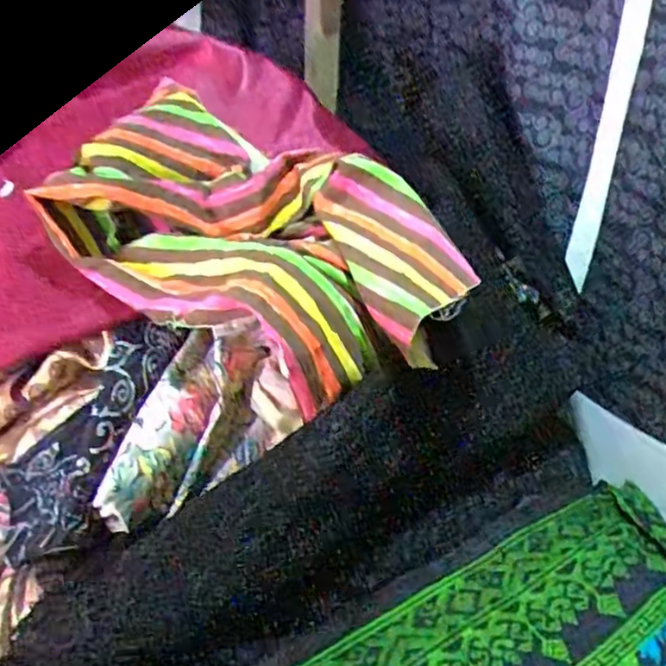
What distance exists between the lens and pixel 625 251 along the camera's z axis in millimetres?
752

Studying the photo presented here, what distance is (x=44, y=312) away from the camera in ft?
1.962

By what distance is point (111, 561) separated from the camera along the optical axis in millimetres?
523

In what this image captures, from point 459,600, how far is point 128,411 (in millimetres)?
310

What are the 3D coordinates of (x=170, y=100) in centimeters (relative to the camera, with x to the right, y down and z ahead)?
(-15.7, -22.4, 64.4)

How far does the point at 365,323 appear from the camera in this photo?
53.7 centimetres

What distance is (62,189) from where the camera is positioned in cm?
53.4

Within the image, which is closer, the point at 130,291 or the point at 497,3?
the point at 130,291

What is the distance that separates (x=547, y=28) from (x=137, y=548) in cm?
67.5

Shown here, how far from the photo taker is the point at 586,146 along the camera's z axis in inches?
30.52

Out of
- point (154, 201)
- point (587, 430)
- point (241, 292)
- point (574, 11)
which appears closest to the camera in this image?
point (241, 292)

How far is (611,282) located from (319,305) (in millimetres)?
423

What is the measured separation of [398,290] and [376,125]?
0.637 meters

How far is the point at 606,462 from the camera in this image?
0.824 metres

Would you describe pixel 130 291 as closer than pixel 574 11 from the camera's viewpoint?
Yes

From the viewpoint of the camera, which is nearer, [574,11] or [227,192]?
[227,192]

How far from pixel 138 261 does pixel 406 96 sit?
62.6 cm

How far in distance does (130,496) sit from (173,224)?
0.235 m

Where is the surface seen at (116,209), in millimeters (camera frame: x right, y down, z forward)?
(-185, -106, 574)

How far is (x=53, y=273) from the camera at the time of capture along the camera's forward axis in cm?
58.1

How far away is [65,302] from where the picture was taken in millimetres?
587

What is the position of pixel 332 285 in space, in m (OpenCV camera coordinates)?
(0.000, -0.038, 0.533)

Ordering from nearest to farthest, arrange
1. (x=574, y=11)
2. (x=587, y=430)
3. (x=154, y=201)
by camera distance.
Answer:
(x=154, y=201), (x=574, y=11), (x=587, y=430)
